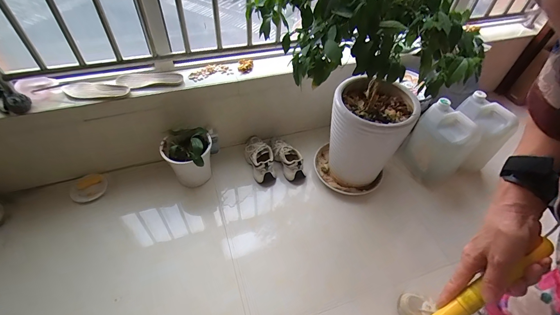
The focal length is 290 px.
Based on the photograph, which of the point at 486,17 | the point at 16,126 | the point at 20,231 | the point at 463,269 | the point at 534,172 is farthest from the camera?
the point at 486,17

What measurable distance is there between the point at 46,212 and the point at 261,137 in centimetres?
101.6

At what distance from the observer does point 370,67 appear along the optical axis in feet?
2.450

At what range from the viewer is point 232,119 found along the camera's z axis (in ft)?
4.602

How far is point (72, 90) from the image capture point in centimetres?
114.4

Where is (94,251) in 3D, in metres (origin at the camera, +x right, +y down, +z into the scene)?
(-0.918, 0.464, 1.453)

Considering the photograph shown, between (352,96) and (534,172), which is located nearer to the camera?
(534,172)

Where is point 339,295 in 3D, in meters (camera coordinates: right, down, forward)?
(0.217, 0.503, 1.074)

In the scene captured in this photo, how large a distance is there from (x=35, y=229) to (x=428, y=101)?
1.793 m

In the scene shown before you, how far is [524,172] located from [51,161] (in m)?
1.567

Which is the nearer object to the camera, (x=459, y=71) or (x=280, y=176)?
(x=459, y=71)

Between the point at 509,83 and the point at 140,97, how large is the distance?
84.54 inches

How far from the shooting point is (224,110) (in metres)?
1.358

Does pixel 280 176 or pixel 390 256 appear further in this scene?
pixel 280 176

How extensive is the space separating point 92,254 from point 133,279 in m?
0.482

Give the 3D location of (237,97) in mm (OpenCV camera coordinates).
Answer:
(-191, -271, 1338)

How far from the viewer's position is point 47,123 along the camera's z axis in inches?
43.95

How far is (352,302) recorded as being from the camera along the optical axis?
1043 millimetres

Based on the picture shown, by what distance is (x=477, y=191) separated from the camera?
136.3 cm

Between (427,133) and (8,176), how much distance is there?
1.773 metres

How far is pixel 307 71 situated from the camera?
745mm

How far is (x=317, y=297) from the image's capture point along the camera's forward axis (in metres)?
1.077

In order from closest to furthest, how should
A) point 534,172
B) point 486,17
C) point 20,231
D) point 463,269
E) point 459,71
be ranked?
point 534,172
point 463,269
point 459,71
point 20,231
point 486,17
